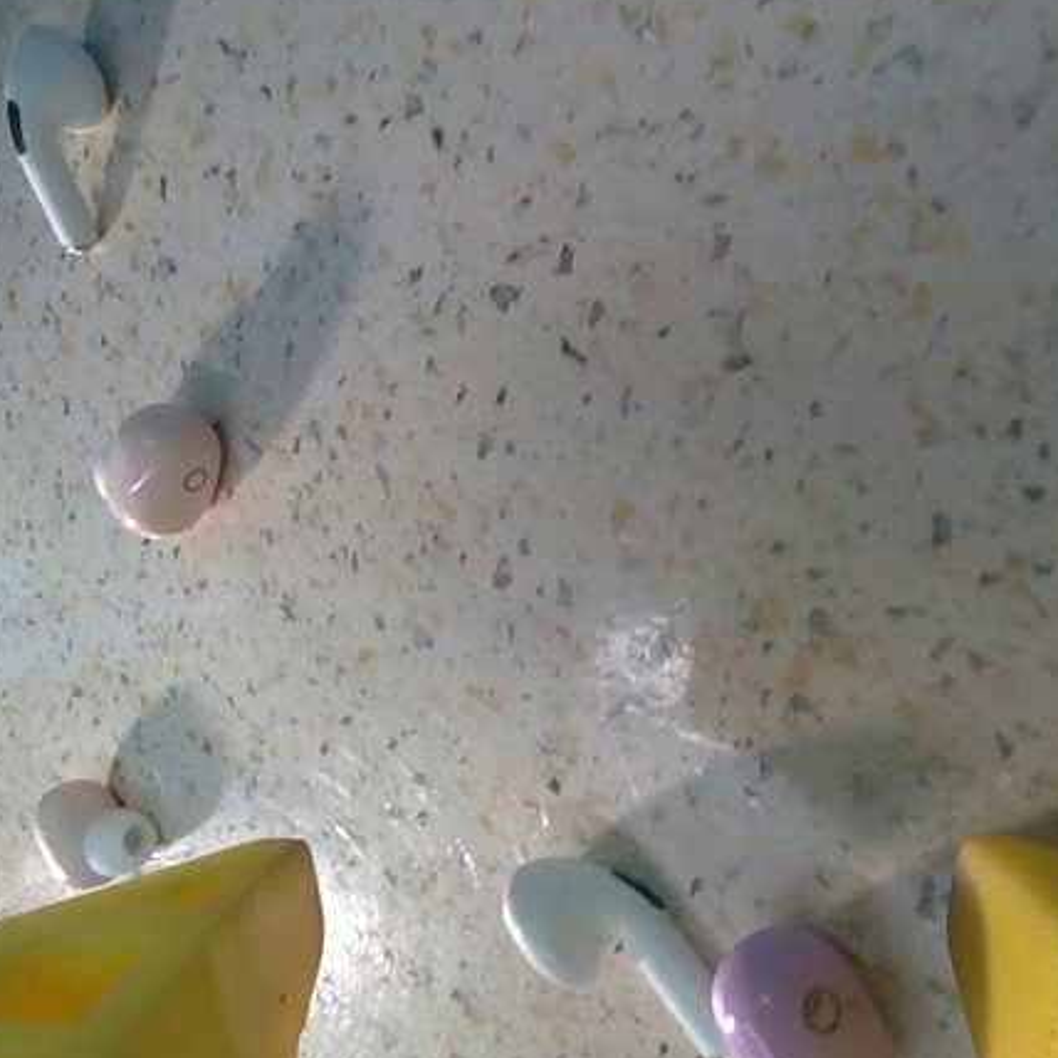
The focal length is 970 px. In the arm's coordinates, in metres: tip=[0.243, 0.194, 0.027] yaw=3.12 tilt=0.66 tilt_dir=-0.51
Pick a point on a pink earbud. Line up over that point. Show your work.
Pink earbud: at (159, 470)
Going straight down, the gripper lands at: (729, 812)
Offset right in the image: about -0.090 m
Offset up in the image: about 0.035 m
Image right, in the arm's axes = (cos(yaw), sin(yaw)) = (cos(3.12), sin(3.12)) = (-1.000, 0.022)
Image up, in the arm's axes = (-sin(yaw), cos(yaw)) = (-0.022, -1.000)
Move = offset right * image right + offset up * image up = -0.090 * (-1.000, 0.022) + 0.035 * (-0.022, -1.000) = (0.089, -0.037) m
Goal = tip + move = (0.243, 0.194) + (0.089, -0.037) = (0.332, 0.157) m
Distance to move = sqrt(0.089^2 + (-0.037)^2) = 0.096 m
Lined up before moving (within 0.02 m)? 0.096 >= 0.02, so no
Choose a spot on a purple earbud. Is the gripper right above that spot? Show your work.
Purple earbud: at (807, 1019)
Going straight down, the gripper lands at: (729, 812)
Offset right in the image: about 0.012 m
Offset up in the image: about -0.017 m
Image right, in the arm's axes = (cos(yaw), sin(yaw)) = (cos(3.12), sin(3.12)) = (-1.000, 0.022)
Image up, in the arm's axes = (-sin(yaw), cos(yaw)) = (-0.022, -1.000)
Move = offset right * image right + offset up * image up = 0.012 * (-1.000, 0.022) + (-0.017) * (-0.022, -1.000) = (-0.012, 0.017) m
Goal = tip + move = (0.243, 0.194) + (-0.012, 0.017) = (0.231, 0.211) m
Distance to move = sqrt((-0.012)^2 + 0.017^2) = 0.021 m
Lined up (within 0.02 m)? 0.021 >= 0.02, so no
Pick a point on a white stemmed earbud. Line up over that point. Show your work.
White stemmed earbud: at (596, 923)
Going straight down, the gripper lands at: (729, 812)
Offset right in the image: about -0.016 m
Offset up in the image: about -0.016 m
Image right, in the arm's axes = (cos(yaw), sin(yaw)) = (cos(3.12), sin(3.12)) = (-1.000, 0.022)
Image up, in the arm's axes = (-sin(yaw), cos(yaw)) = (-0.022, -1.000)
Move = offset right * image right + offset up * image up = -0.016 * (-1.000, 0.022) + (-0.016) * (-0.022, -1.000) = (0.016, 0.016) m
Goal = tip + move = (0.243, 0.194) + (0.016, 0.016) = (0.259, 0.210) m
Distance to move = sqrt(0.016^2 + 0.016^2) = 0.023 m
Lined up before moving (within 0.02 m)? 0.023 >= 0.02, so no
